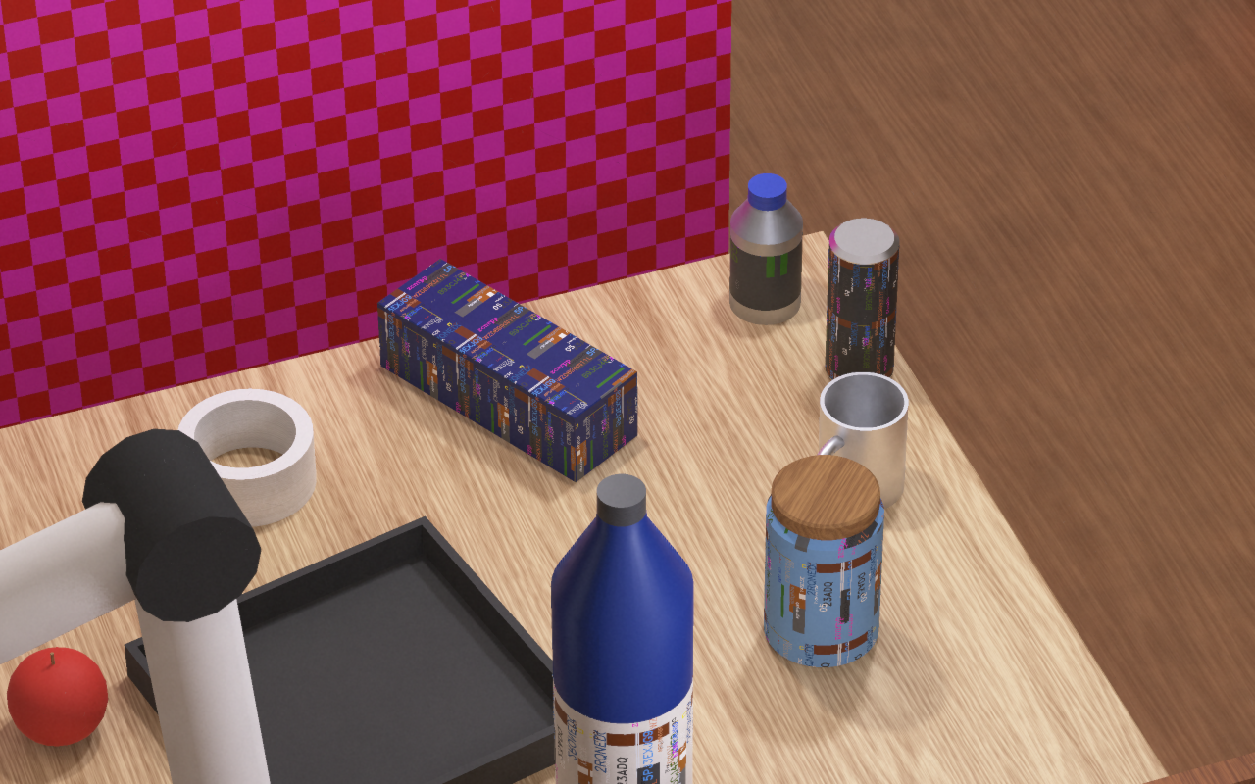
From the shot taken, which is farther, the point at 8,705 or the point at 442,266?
the point at 442,266

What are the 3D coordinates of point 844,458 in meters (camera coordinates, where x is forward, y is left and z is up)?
(3.125, -0.154, -0.047)

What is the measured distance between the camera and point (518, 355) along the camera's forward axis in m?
3.325

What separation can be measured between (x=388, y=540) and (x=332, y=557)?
4.4 cm

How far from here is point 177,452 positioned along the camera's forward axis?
8.434ft

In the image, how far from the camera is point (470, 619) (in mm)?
3201

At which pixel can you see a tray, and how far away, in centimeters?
(390, 670), 316.2 centimeters

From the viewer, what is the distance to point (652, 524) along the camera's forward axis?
105.89 inches

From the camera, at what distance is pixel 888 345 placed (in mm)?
3369

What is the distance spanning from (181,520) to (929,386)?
74.98 inches

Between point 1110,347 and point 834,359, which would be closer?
point 834,359

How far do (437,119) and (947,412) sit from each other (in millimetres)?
867

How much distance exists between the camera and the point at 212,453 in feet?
10.934

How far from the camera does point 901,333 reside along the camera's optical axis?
4403 mm

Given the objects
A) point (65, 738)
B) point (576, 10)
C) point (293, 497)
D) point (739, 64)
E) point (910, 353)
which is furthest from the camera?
point (739, 64)

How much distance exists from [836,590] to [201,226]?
758 mm

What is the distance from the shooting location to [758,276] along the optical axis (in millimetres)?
3419

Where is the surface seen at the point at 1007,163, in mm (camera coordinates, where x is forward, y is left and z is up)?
(4607, -396, 239)
